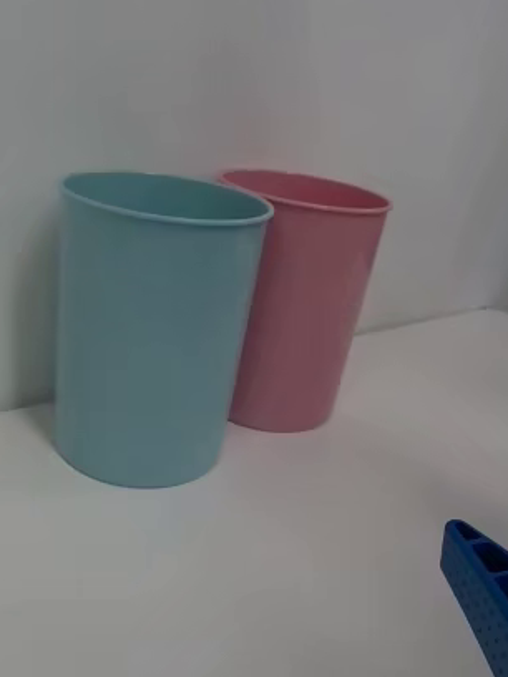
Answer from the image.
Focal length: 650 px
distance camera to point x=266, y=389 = 0.613m
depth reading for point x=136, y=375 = 0.474m
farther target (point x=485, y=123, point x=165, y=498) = Point x=485, y=123
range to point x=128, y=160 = 0.577m
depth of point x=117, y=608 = 0.392m
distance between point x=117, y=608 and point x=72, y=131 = 0.372m
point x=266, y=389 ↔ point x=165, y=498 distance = 0.154m
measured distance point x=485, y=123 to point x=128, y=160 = 0.541m
